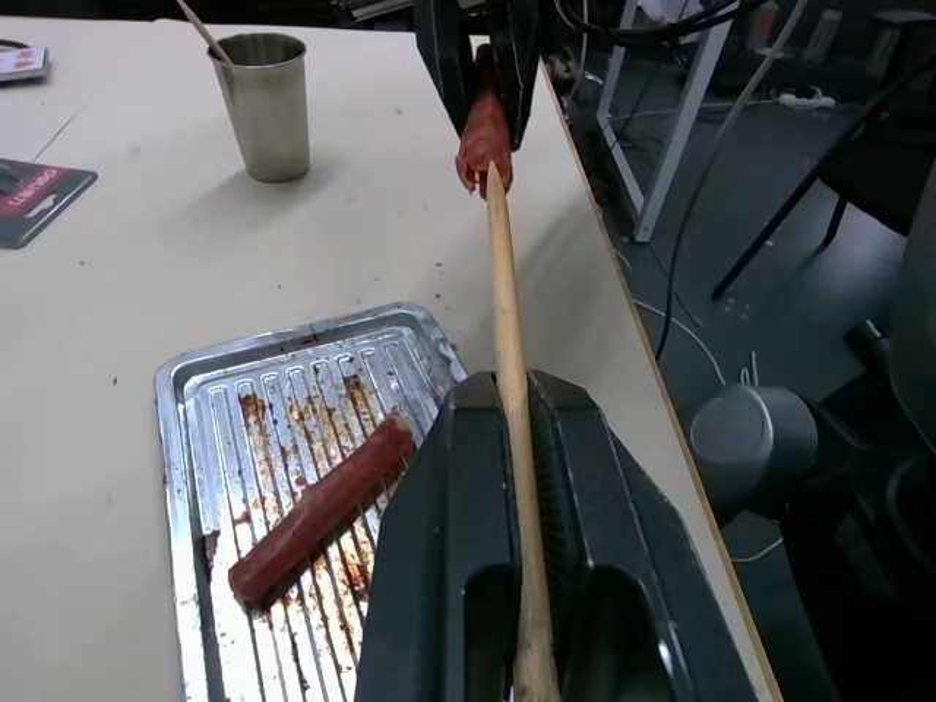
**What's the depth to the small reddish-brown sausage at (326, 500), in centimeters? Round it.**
Close to 22 cm.

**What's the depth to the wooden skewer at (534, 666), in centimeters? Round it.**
Close to 7 cm.

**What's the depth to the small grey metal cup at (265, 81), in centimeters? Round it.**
Close to 37 cm.

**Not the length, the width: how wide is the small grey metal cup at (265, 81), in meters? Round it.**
Just about 0.05 m.

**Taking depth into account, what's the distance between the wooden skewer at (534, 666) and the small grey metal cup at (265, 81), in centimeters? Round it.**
~39 cm

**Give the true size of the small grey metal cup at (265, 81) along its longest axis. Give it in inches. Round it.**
Somewhere around 4 in.

